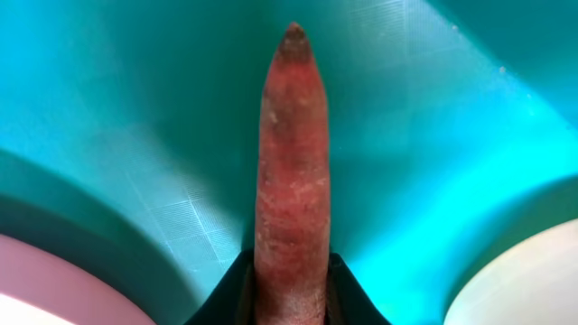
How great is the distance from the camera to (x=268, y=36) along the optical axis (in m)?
0.063

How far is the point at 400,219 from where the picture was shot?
0.302 feet

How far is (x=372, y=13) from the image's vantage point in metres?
0.062

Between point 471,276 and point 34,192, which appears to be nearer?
point 34,192

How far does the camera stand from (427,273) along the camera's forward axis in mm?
105

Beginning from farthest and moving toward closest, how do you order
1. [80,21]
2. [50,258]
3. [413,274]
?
[413,274] → [50,258] → [80,21]

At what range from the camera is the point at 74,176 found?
0.077 metres

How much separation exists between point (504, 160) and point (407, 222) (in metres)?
0.033

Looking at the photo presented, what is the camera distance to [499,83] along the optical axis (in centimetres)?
7.2

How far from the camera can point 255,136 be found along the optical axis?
73 mm

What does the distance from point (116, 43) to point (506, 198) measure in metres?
0.114

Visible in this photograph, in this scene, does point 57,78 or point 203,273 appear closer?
point 57,78

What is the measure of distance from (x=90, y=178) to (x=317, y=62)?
0.066 metres

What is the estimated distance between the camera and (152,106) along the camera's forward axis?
70 mm

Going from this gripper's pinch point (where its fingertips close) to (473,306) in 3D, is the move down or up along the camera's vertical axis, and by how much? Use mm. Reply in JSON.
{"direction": "down", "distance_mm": 21}

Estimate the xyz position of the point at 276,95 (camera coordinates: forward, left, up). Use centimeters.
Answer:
(6.2, 0.3, 1.4)

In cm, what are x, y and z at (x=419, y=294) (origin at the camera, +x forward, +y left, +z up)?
(11.0, -4.9, -5.0)

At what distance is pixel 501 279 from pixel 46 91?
0.150m

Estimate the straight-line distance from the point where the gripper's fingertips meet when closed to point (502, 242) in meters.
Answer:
0.074

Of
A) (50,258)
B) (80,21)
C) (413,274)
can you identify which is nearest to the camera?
(80,21)

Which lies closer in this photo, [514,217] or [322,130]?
[322,130]

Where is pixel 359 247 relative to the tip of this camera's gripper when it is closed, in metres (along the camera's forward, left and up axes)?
(0.001, -0.024, 0.006)

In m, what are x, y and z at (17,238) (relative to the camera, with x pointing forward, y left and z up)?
(0.086, 0.080, -0.022)

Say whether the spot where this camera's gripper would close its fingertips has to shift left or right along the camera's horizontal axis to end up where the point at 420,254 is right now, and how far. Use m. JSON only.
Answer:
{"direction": "right", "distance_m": 0.046}

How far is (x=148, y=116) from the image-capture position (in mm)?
71

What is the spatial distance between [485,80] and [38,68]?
104mm

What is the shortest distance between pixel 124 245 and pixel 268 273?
48 millimetres
